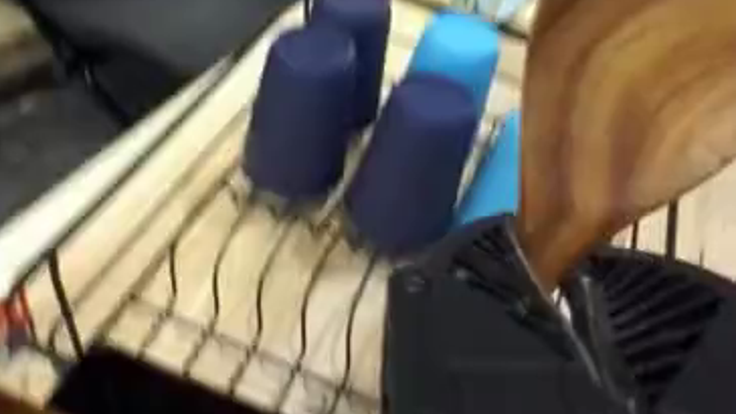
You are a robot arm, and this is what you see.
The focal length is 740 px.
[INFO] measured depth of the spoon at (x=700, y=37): 16.2 centimetres
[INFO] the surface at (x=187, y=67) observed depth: 132.2 centimetres
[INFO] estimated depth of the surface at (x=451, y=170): 45.5 centimetres
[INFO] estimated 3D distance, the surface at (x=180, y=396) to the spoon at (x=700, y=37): 21.9 centimetres
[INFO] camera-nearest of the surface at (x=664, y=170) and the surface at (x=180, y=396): the surface at (x=664, y=170)
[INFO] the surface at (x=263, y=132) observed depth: 47.2 centimetres
